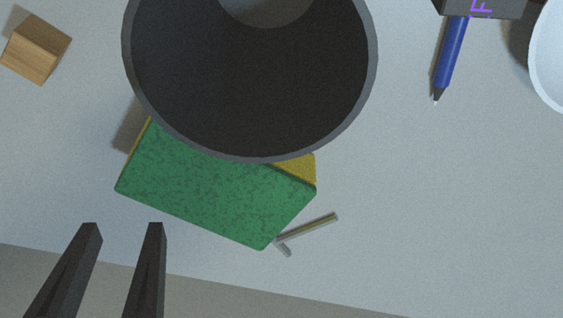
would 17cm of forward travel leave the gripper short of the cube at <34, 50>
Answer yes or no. no
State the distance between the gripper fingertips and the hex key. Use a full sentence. The gap between the jaw tips and the hex key is about 22.0cm.
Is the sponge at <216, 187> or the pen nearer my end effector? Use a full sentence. If you compare the sponge at <216, 187> and the pen, the one nearest the gripper jaws is the sponge.
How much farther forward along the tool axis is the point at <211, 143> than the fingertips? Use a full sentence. Looking down the gripper's axis, the fingertips are behind the point at <211, 143> by 5.6cm.
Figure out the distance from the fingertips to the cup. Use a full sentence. The gap from the gripper tips to the cup is around 10.7cm.
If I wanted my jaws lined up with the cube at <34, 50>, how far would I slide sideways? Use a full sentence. Laterally, the cube at <34, 50> lies away from the gripper tips by 7.9cm left.
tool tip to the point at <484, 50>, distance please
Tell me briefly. Distance from the fingertips to the point at <484, 50>: 20.6cm.
